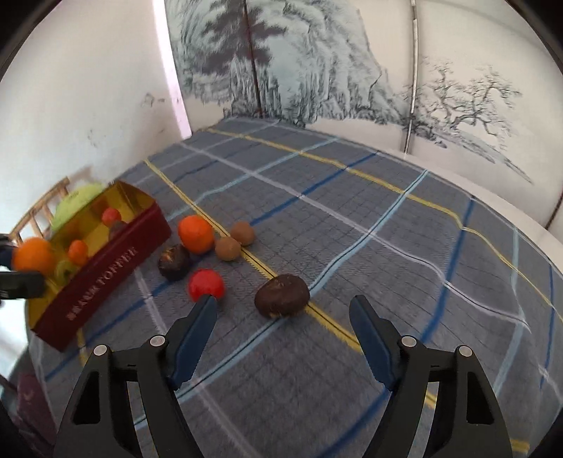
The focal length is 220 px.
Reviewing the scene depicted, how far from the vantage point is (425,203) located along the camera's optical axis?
0.834 ft

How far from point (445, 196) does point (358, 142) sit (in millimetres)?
231

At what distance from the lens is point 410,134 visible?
447mm

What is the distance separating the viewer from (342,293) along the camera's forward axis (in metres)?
0.175

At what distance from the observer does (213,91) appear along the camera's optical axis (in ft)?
2.305

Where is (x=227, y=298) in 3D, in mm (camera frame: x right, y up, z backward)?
(-48, -52, -180)

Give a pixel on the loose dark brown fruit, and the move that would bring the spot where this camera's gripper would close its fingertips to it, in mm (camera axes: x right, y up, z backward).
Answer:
(282, 295), offset (-1, -3, -18)

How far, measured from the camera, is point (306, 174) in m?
0.319

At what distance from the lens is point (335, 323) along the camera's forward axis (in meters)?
0.156

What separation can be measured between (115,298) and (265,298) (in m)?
0.175

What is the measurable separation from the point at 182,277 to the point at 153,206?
0.089 metres

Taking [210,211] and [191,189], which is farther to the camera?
[191,189]

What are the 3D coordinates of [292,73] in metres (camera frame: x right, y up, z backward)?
(0.032, 0.494, -0.508)

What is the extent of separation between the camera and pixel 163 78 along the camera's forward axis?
2.442 ft

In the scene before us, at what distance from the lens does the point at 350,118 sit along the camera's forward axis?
20.51 inches

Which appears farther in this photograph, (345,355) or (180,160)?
(180,160)

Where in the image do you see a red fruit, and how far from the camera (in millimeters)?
(206,285), 162 millimeters

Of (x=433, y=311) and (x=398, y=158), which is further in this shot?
(x=398, y=158)

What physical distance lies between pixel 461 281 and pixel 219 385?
23.9 cm
